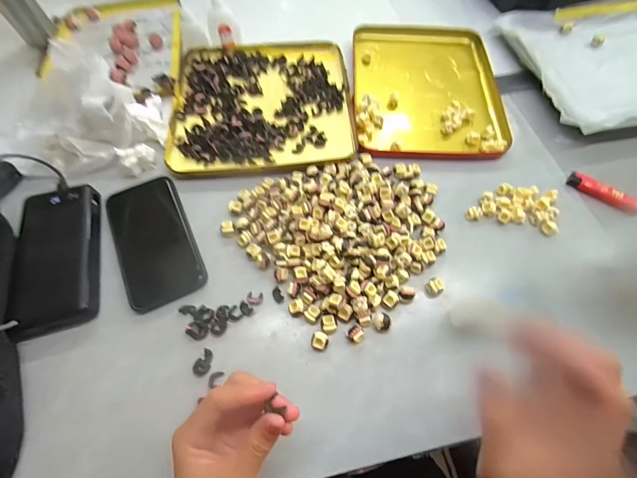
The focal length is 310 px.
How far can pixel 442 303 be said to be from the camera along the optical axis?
0.324 meters

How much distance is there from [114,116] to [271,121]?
193 millimetres

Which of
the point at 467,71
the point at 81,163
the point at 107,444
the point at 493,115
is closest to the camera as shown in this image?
the point at 107,444

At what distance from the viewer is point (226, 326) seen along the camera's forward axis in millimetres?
311

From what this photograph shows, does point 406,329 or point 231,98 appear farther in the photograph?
point 231,98

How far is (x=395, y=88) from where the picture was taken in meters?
0.471

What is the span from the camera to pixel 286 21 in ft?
2.284

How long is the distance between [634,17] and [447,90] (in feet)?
1.229

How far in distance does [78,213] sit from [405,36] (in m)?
0.523

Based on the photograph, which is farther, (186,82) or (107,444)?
(186,82)

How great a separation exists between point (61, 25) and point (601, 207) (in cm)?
85.6

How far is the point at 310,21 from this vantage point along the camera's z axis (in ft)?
2.279

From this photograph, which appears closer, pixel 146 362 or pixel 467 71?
pixel 146 362

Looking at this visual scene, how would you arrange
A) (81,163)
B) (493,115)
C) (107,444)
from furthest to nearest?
(493,115) > (81,163) > (107,444)

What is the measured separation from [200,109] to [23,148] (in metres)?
0.229

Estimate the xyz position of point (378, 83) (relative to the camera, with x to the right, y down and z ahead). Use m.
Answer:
(0.091, -0.236, 0.473)

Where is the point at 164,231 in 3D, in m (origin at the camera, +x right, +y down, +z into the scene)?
(-0.170, -0.008, 0.344)

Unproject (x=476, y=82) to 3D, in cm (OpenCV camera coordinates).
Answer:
(23.6, -23.2, 46.4)

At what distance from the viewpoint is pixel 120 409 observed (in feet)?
0.923

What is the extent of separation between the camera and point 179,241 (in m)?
0.340

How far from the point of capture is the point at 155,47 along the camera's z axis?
19.52 inches

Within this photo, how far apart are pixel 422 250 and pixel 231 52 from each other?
0.418 m

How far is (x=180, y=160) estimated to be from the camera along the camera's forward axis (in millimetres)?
396
